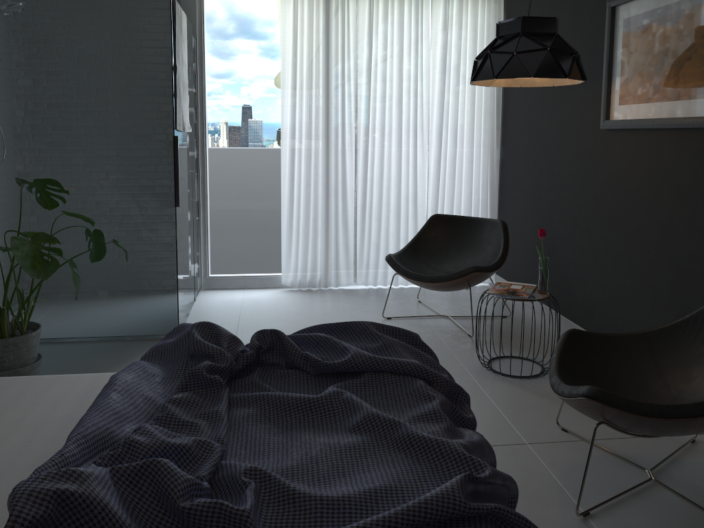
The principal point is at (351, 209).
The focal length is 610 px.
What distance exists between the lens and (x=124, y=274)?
12.3 ft

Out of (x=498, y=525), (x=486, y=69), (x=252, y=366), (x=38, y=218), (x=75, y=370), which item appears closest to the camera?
(x=498, y=525)

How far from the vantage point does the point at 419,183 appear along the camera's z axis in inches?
201

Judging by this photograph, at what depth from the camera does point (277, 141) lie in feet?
16.5

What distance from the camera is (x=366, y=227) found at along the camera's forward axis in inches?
201

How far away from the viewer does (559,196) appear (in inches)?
161

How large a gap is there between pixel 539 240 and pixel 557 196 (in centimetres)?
42

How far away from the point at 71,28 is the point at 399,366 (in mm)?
2923

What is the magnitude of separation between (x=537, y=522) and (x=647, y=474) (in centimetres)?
59

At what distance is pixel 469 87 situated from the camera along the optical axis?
5.05 m

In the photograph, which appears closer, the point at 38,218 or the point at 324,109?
the point at 38,218

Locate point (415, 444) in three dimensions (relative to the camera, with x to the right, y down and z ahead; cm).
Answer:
(15, 56, 144)

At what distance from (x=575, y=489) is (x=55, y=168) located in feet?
10.5

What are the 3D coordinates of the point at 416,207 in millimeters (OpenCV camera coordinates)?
(543, -21, 5076)

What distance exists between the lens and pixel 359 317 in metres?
4.30

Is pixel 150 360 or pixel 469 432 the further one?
pixel 150 360

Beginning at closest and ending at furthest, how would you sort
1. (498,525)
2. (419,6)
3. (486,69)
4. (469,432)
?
1. (498,525)
2. (469,432)
3. (486,69)
4. (419,6)

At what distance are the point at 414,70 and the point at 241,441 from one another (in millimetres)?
3889

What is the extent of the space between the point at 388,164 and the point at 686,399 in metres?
3.11

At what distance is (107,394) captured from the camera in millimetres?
1558

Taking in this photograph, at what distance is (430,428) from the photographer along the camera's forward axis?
1542 millimetres

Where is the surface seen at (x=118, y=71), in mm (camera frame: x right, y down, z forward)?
(-1385, -823, 3603)

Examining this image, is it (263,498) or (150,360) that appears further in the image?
(150,360)
